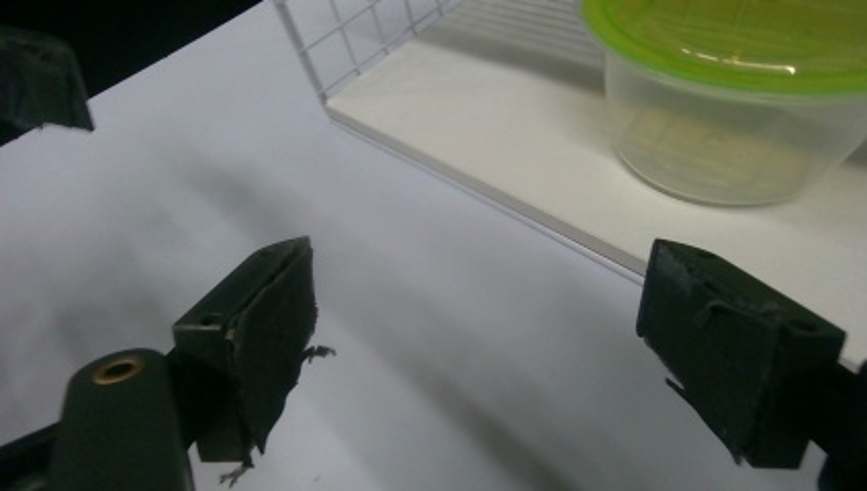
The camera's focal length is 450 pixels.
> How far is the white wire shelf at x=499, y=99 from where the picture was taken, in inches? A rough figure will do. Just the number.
9
